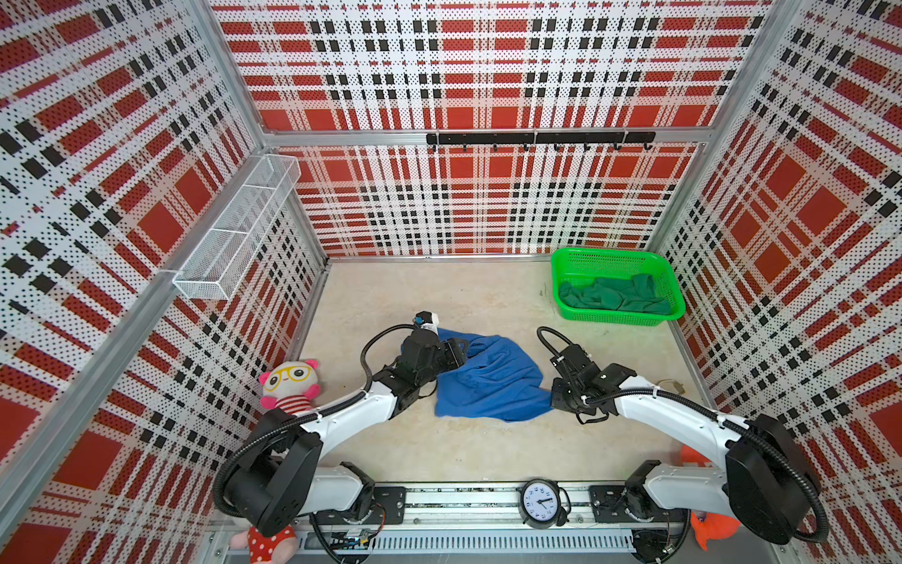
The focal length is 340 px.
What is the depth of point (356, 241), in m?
1.237
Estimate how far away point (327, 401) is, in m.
0.905
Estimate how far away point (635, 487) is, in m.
0.656
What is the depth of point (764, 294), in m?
0.782
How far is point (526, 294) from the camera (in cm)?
115.2
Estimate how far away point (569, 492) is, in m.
0.767
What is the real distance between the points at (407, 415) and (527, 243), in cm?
73.0
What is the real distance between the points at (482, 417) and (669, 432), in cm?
44.6
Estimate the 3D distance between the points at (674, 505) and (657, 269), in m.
0.715
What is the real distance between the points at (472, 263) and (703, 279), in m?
0.712
